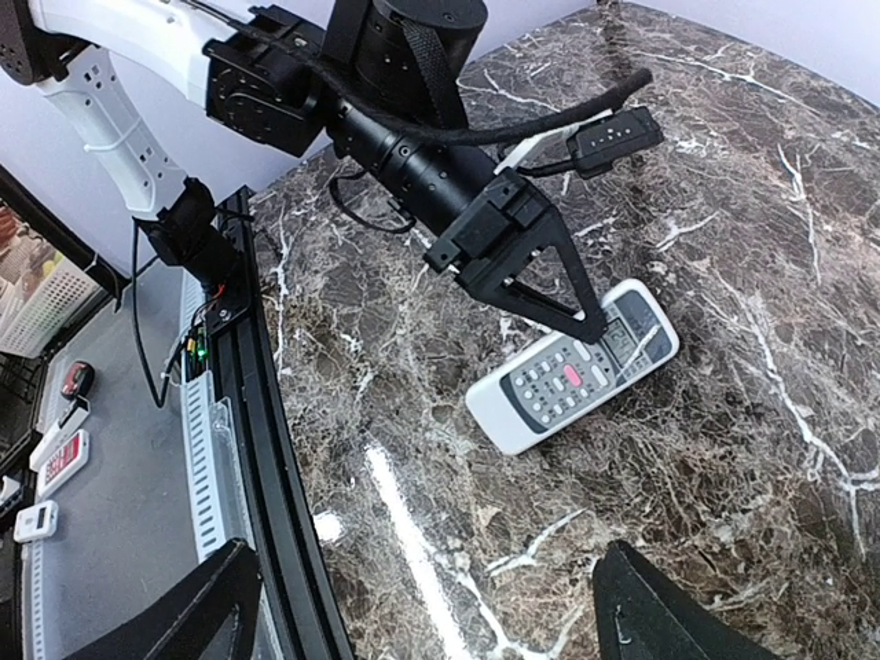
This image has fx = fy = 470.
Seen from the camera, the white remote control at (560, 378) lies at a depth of 27.9 cm.
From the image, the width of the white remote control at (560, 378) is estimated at 5.4 cm.
